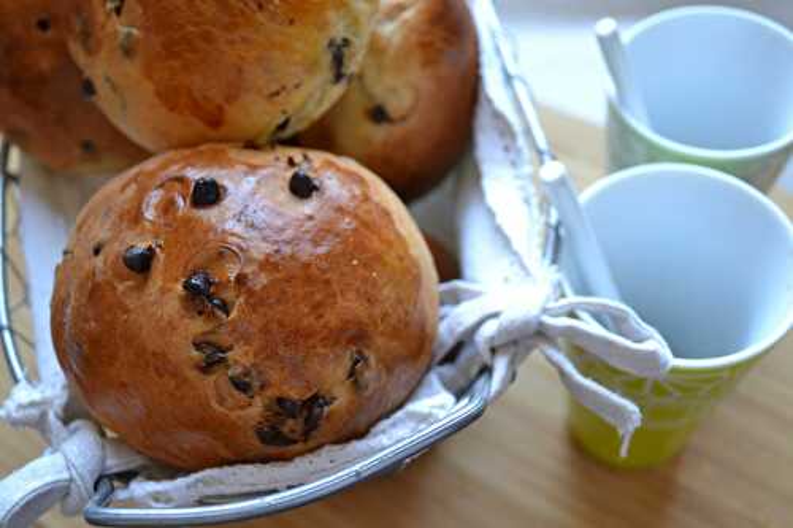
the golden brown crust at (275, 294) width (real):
95 millimetres
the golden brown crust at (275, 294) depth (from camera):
347 millimetres
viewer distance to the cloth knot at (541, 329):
371 millimetres
